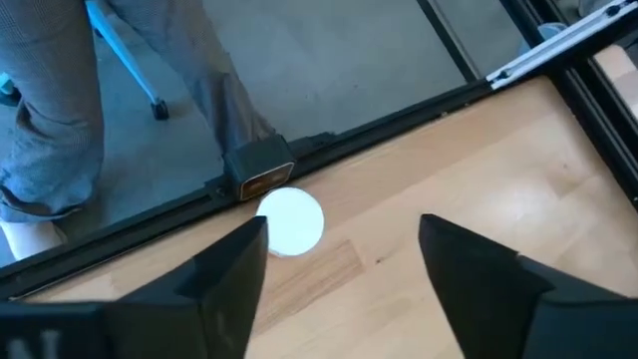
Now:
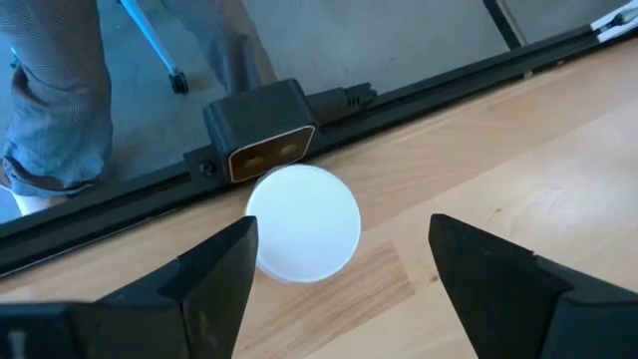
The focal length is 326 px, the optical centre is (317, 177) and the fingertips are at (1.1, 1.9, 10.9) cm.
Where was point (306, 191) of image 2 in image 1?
[291, 204]
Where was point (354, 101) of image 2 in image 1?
[318, 143]
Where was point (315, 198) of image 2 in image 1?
[296, 208]
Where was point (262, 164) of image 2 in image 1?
[260, 187]
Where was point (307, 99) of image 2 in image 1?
[288, 145]
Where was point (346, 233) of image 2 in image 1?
[313, 233]
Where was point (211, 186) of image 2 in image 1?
[225, 203]
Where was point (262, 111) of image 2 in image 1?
[262, 156]
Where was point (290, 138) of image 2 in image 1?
[279, 170]
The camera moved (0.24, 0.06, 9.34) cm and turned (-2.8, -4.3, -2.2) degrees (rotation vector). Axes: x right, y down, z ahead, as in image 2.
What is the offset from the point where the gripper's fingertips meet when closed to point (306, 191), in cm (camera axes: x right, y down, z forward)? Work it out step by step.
Match in image 1: (291, 204)
Lens distortion: small
Without the rotation = (291, 204) rotated by (2.8, 4.3, 2.2) degrees = (315, 187)
Shift in x = 315 - 306 = 9 px, too small to triangulate
Depth by eye ≈ 13.0 cm
Right of the camera = (x - centre x) · depth / focal length = (306 - 317) · 13.0 / 326 = -0.4 cm
Down from the camera = (y - centre y) · depth / focal length = (191 - 177) · 13.0 / 326 = 0.6 cm
Offset = (right, down, depth) - fingertips = (-0.4, 0.6, 13.0) - (1.1, 1.9, 10.9) = (-1.5, -1.3, 2.1) cm
Is that point where the fingertips would close? no
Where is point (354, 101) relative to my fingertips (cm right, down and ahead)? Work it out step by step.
Match in image 1: (318, 143)
Lens distortion: small
Without the rotation = (318, 143) rotated by (2.8, 4.3, 2.2) degrees = (344, 127)
Shift in y = 127 - 101 = 26 px
Pixels from centre = 127 - 177 = -50 px
Depth = (focal length · move down - pixels from centre · move ahead) / shift = (326 · 0.06 - (-50) · 9.34) / 26 = (19.56 - (-467)) / 26 = 486.56 / 26 = 18.7 cm
Right of the camera = (x - centre x) · depth / focal length = (354 - 317) · 18.7 / 326 = 2.1 cm
Down from the camera = (y - centre y) · depth / focal length = (101 - 177) · 18.7 / 326 = -4.4 cm
Offset = (right, down, depth) - fingertips = (2.1, -4.4, 18.7) - (1.1, 1.9, 10.9) = (1.0, -6.3, 7.8) cm
Is that point where the fingertips would close? no
